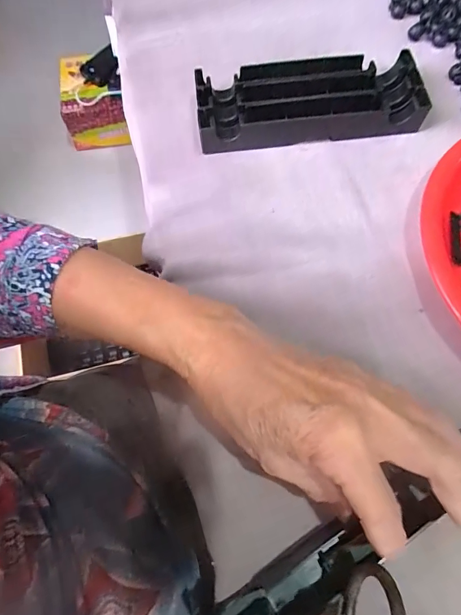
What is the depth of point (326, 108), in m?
0.338
